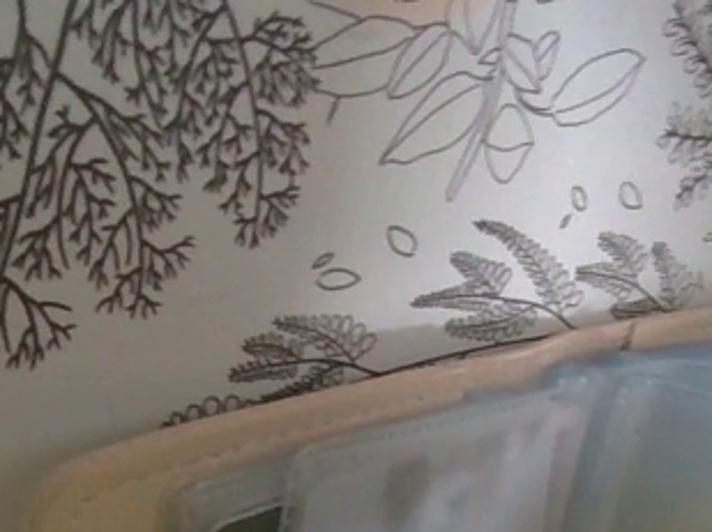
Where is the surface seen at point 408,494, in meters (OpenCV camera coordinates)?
(0.007, 0.028, 0.110)

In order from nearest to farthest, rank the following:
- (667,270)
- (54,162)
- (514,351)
1. (54,162)
2. (514,351)
3. (667,270)

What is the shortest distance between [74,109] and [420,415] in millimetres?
56

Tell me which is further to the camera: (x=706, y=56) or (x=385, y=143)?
(x=706, y=56)

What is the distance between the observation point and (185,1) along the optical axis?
8.5 centimetres

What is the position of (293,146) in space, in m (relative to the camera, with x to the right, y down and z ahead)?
(-0.006, -0.012, 0.096)

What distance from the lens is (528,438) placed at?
12.4 cm

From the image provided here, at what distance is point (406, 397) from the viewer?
0.369 ft

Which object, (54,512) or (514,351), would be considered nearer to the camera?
(54,512)

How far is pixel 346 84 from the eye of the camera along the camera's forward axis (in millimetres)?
99

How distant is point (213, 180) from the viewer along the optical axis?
91mm

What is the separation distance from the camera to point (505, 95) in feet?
0.379

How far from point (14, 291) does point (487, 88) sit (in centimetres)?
6.2

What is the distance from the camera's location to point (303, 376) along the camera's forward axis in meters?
0.105

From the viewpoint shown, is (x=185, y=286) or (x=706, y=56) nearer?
(x=185, y=286)

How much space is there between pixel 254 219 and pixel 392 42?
25 millimetres

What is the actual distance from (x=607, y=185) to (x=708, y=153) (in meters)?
0.028

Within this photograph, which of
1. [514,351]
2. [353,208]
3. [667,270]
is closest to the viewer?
[353,208]

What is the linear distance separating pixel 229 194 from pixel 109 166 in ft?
0.044

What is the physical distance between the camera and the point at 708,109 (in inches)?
5.82

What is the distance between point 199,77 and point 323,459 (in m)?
0.042

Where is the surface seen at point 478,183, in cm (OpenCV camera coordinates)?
(1.6, -1.0, 11.6)

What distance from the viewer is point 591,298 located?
14.0 cm
